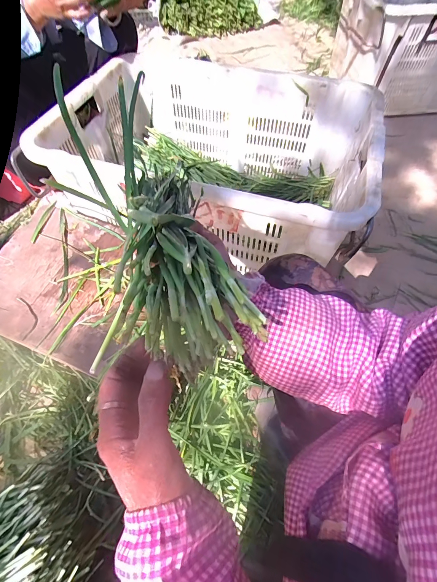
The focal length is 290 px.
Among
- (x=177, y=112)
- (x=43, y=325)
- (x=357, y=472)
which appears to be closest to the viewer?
(x=357, y=472)

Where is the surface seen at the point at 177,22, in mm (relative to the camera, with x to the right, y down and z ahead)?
(-180, -1195, 1272)

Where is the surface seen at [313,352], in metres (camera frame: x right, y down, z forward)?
(0.099, 0.065, 0.300)

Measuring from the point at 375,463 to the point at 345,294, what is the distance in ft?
0.669

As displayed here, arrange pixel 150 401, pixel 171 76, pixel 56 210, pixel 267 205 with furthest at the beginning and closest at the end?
1. pixel 171 76
2. pixel 56 210
3. pixel 267 205
4. pixel 150 401

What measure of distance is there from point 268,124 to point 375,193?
1.400 feet

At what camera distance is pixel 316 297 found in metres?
0.333

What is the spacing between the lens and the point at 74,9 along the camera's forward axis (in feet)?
1.827

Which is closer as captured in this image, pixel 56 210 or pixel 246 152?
pixel 56 210

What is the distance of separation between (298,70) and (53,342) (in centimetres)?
155.9

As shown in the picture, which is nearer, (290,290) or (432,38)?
(290,290)

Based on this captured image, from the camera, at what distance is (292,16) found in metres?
1.394

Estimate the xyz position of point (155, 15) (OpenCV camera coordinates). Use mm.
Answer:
(-278, -1216, 1262)

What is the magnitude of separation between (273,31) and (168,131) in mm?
1028

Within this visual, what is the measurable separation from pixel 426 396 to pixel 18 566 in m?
0.569

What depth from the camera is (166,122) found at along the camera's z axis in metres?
0.822

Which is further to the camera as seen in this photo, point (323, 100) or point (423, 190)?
point (423, 190)

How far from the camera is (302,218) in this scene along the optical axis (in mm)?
454

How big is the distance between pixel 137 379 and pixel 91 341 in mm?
320

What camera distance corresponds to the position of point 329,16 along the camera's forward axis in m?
1.412

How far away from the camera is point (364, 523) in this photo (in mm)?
223

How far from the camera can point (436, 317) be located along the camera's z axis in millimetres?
239

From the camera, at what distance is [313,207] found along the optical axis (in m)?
0.445
